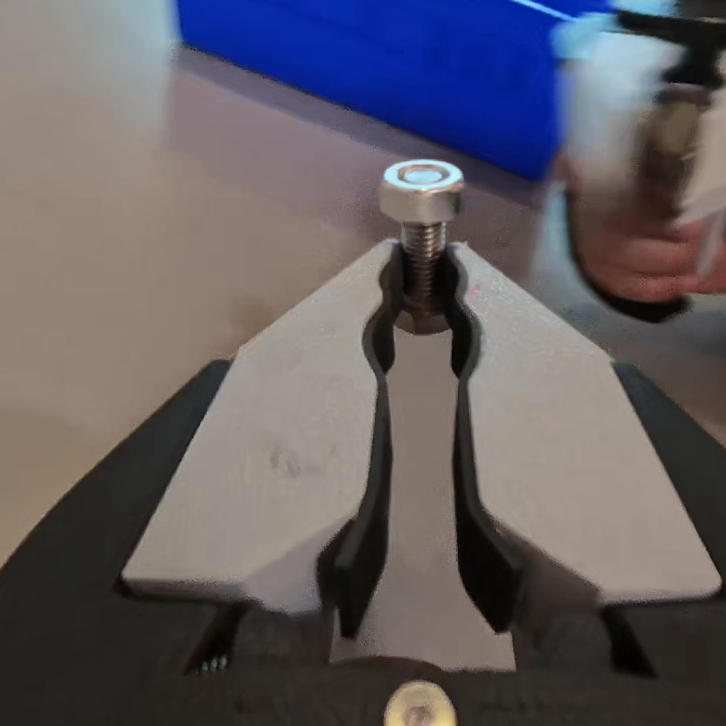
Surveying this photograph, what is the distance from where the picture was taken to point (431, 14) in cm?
32.1

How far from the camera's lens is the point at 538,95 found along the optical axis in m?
0.33

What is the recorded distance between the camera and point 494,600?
76mm

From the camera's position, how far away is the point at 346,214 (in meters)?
0.31

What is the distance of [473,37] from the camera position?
1.055 ft

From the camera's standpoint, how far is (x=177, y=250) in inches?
10.43

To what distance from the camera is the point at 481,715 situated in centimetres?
5.3

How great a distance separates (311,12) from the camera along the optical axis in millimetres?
349
